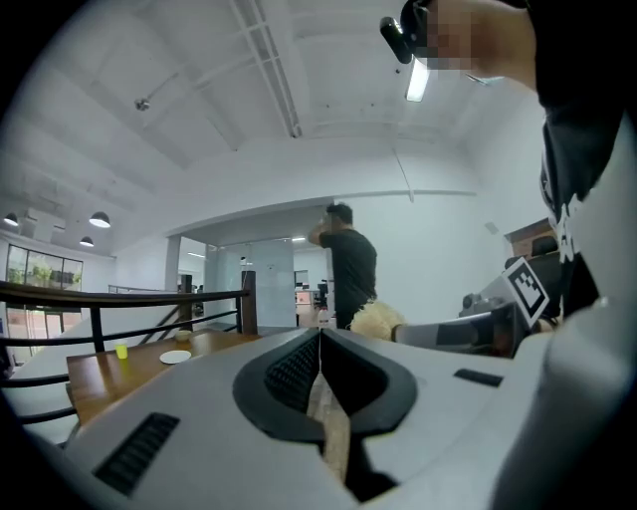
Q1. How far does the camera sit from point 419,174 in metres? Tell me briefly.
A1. From where the picture was taken, point 419,174 is about 1.81 meters away.

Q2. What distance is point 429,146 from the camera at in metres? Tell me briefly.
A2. The distance between the lens and point 429,146 is 1.85 meters.

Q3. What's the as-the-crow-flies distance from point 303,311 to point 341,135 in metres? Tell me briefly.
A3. A string stretched from point 303,311 to point 341,135 would measure 4.24 meters.

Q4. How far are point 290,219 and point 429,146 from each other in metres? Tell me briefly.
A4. Measured in 3D, the distance from point 290,219 to point 429,146 is 3.26 meters.

